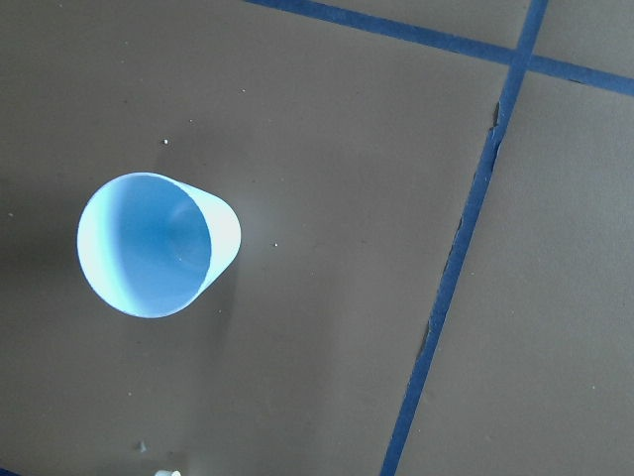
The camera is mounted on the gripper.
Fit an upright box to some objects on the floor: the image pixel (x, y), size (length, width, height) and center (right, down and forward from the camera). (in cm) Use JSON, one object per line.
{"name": "light blue plastic cup", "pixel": [149, 244], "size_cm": [7.3, 7.1, 7.8], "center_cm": [-8.6, 0.2, 27.8]}

